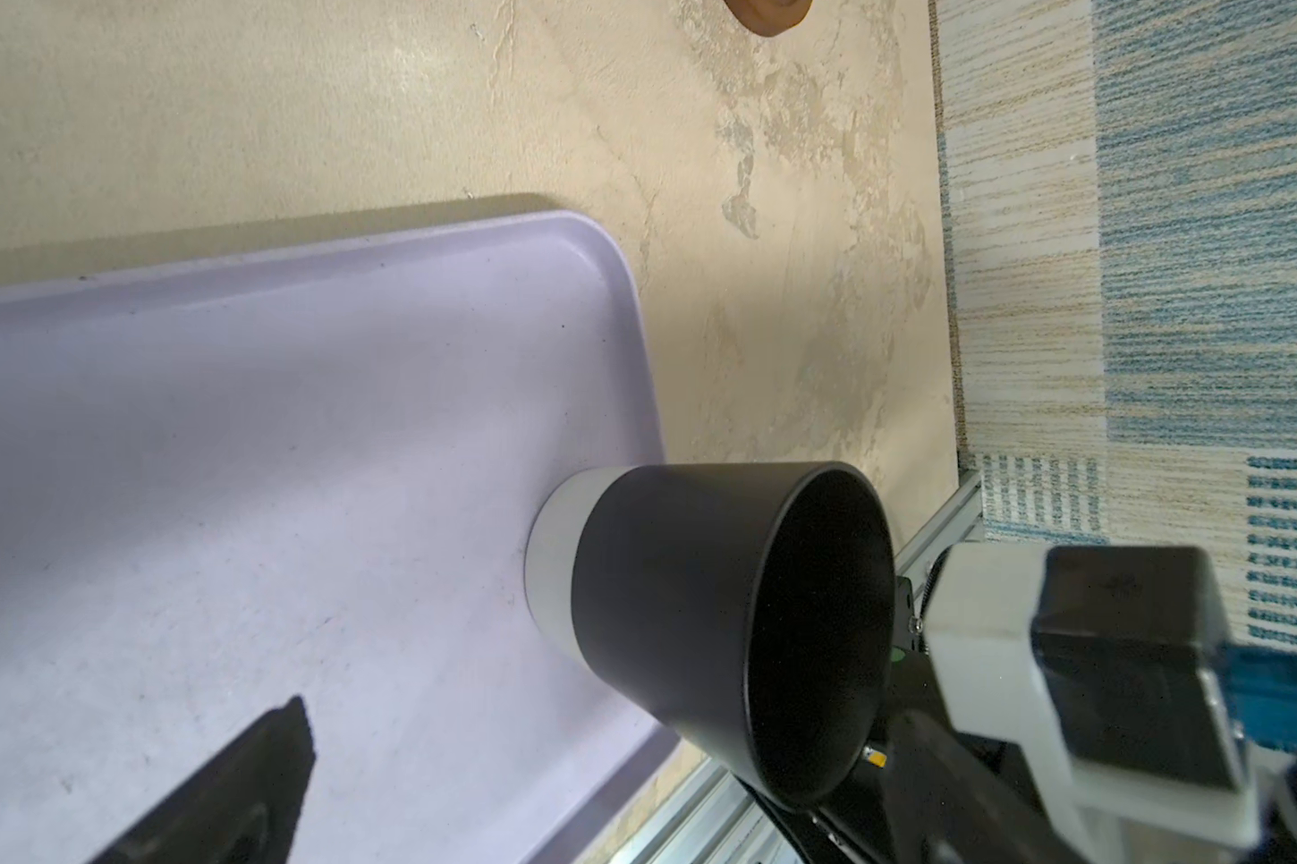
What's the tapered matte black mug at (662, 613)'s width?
about 10.5 cm
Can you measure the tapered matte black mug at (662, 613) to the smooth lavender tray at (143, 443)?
about 13.8 cm
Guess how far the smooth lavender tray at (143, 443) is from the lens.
about 14.6 cm
